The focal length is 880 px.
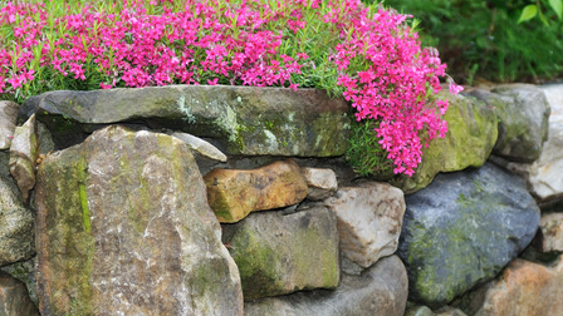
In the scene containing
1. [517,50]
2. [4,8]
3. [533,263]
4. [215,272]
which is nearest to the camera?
[215,272]

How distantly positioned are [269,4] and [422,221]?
40.1 inches

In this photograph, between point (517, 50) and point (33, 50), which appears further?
point (517, 50)

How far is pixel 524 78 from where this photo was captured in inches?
186

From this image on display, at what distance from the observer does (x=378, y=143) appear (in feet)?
10.4

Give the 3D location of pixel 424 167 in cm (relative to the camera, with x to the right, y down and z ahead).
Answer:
(55, 4, 343)

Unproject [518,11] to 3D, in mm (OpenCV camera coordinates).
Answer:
(1248, -770, 4753)

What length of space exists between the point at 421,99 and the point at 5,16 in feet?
5.01

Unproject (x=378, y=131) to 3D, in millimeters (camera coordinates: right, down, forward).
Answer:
(340, -94, 3107)

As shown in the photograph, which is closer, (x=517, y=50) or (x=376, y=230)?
(x=376, y=230)

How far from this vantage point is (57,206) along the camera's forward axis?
270 cm

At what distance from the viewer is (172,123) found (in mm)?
2751

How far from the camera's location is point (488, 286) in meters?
3.69

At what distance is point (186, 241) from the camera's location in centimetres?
259

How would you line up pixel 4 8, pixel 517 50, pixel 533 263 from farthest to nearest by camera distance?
1. pixel 517 50
2. pixel 533 263
3. pixel 4 8

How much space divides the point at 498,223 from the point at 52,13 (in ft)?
6.50

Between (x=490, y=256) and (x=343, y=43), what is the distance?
1149 millimetres

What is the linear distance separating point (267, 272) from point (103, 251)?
1.78ft

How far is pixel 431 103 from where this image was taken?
332cm

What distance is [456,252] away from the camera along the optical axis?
3525mm

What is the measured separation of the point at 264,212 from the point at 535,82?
2217 mm

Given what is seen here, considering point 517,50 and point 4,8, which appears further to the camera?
point 517,50

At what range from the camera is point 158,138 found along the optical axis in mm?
2620
